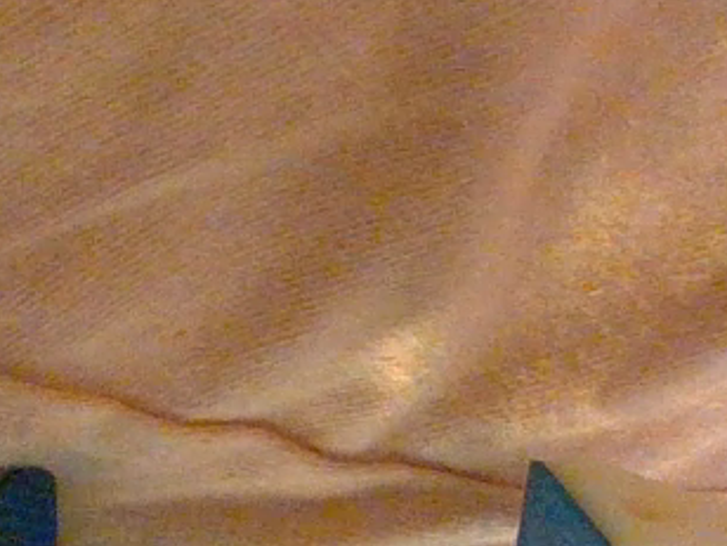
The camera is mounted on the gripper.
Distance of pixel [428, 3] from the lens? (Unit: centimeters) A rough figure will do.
Estimated at 8cm.
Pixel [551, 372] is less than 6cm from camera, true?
No
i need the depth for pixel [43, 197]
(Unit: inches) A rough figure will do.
I'd estimate 3in.
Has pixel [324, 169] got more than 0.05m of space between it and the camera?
Yes
